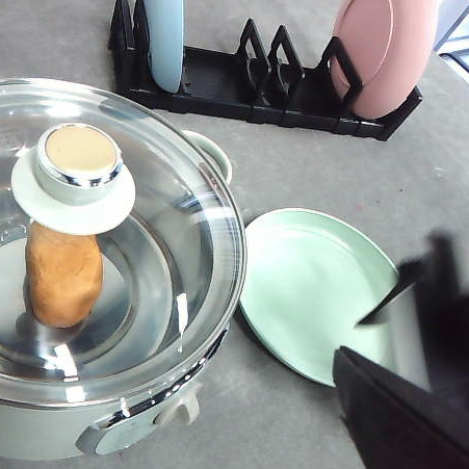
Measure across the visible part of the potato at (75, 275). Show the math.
True span: about 5.3 cm
Edge pixels: (26, 274), (102, 277)
Apparent span = sqrt((102 - 26)^2 + (277 - 274)^2) = 76 px
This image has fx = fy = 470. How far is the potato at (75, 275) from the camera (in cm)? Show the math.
Distance from the camera = focal length * true span / apparent span = 470 * 5.3 / 76 = 32.8 cm
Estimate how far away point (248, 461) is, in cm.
38.8
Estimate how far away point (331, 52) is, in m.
0.672
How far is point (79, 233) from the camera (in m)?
0.264
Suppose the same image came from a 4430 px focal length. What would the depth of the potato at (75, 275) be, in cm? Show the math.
Distance from the camera = focal length * true span / apparent span = 4430 * 5.3 / 76 = 308.9 cm
